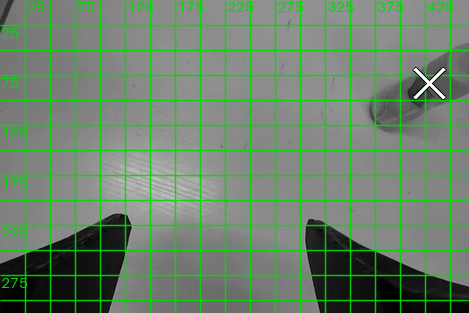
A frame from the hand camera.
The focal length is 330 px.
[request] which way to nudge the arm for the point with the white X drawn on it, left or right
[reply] right
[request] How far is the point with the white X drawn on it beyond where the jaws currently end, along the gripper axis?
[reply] around 7.2 in
